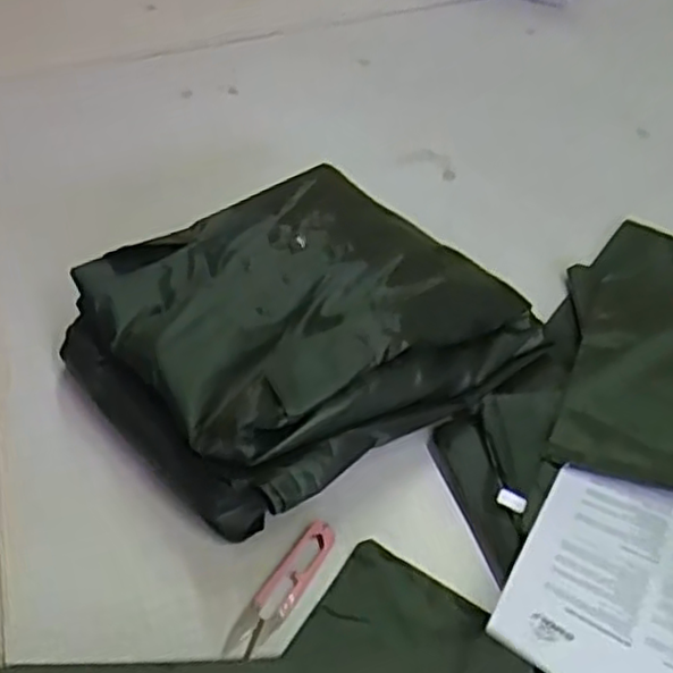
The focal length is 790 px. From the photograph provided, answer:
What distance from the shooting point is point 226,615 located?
0.48 m

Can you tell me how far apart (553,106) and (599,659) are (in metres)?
0.63

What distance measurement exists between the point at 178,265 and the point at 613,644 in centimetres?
38.0

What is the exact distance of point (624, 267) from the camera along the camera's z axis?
0.71 meters

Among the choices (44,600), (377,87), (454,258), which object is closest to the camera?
(44,600)

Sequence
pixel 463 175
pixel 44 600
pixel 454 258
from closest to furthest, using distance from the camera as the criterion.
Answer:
pixel 44 600
pixel 454 258
pixel 463 175

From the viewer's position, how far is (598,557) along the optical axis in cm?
49.0

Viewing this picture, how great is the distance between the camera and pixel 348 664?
37.7cm

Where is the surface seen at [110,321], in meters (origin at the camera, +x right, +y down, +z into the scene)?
(-0.162, -0.011, 0.559)

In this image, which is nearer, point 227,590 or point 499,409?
point 227,590

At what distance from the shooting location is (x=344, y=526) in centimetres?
53.6

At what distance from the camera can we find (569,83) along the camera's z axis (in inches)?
36.57

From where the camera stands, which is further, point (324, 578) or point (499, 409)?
point (499, 409)

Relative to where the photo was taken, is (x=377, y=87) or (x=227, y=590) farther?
(x=377, y=87)

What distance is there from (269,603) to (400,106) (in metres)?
0.67

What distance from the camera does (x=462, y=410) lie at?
57.3cm

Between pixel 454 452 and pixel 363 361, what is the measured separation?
0.11 meters

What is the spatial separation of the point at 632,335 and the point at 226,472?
34.5 centimetres

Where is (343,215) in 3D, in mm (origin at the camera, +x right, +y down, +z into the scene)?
(5, -98, 643)

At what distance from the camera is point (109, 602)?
48.6 cm

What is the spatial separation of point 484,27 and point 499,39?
4.1 centimetres

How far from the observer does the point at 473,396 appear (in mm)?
576

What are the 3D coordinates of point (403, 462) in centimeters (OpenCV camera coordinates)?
(4.8, 9.1, 57.4)
